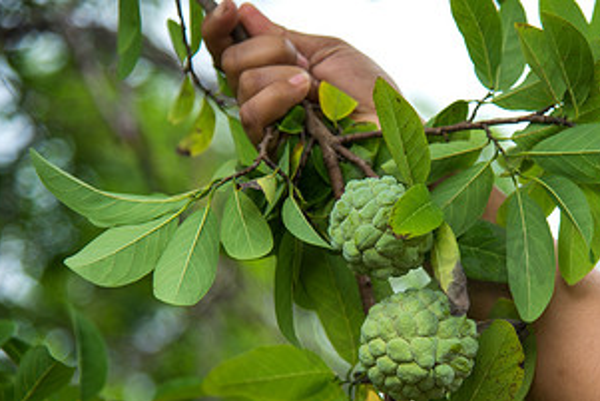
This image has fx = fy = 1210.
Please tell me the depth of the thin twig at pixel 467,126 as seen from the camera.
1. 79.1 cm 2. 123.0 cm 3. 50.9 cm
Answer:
1.
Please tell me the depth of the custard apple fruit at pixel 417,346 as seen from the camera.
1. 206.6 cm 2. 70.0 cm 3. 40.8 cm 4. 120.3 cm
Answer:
2.
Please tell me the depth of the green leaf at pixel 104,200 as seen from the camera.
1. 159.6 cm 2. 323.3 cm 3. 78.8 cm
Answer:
3.
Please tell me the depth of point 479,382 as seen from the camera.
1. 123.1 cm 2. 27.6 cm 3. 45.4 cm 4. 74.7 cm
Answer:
4.
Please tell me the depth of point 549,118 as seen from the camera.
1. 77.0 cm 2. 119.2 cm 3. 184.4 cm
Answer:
1.
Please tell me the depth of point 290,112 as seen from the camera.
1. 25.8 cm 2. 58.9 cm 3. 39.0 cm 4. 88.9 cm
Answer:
4.
